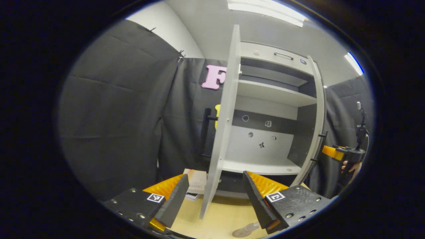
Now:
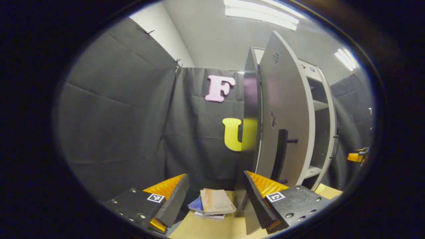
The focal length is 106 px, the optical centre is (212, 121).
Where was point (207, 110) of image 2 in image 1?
[202, 96]
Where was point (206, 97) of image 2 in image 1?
[203, 85]
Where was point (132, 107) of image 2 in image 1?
[136, 93]
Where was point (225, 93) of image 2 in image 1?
[221, 81]
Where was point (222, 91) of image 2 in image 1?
[219, 79]
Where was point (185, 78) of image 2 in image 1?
[185, 68]
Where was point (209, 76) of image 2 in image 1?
[207, 66]
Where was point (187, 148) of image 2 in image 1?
[181, 129]
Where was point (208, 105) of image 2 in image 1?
[204, 91]
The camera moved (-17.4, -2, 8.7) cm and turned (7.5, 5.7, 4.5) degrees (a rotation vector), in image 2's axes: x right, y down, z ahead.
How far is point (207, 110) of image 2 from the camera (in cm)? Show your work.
In image 1: (202, 96)
Lens distortion: too large to triangulate
Depth ≈ 95.7 cm
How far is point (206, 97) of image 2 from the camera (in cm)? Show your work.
In image 1: (203, 85)
Lens distortion: too large to triangulate
Depth ≈ 98.6 cm
